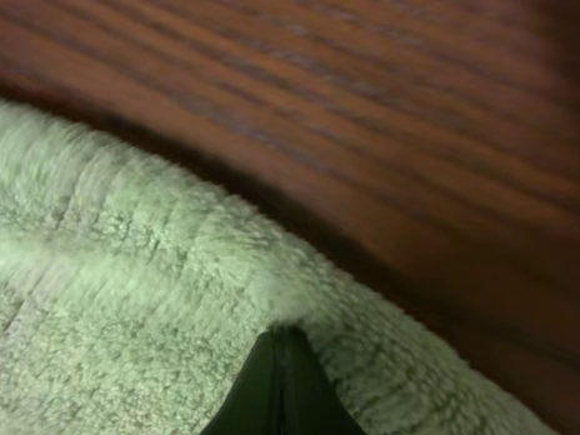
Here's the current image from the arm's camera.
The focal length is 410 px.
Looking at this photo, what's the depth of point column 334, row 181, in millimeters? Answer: 96
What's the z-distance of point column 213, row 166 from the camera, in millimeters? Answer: 100
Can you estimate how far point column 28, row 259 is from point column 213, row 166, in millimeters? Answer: 56
